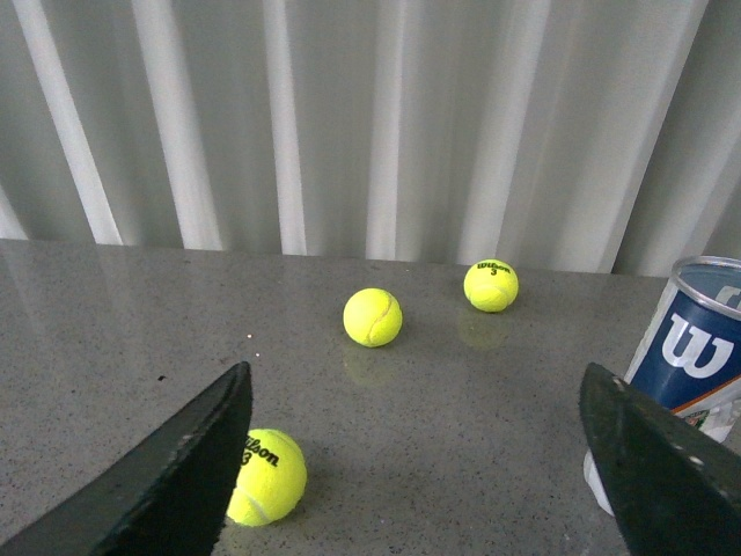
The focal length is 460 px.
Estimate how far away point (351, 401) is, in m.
0.451
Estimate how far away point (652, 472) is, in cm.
7.7
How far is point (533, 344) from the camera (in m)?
0.549
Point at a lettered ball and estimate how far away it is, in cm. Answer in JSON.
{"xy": [490, 284], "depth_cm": 57.0}
